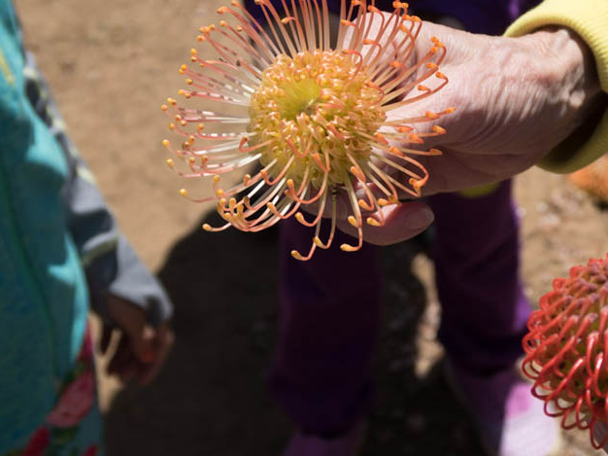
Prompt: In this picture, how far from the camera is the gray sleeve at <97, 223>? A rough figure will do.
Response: About 805 mm.

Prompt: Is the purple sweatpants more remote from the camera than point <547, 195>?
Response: No.

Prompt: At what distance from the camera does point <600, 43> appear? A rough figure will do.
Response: About 621 mm.

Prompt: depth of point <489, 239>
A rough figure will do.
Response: About 904 mm.

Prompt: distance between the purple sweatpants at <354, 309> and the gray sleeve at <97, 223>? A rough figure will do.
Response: About 207 mm.

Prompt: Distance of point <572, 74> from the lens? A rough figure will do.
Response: About 626 mm.

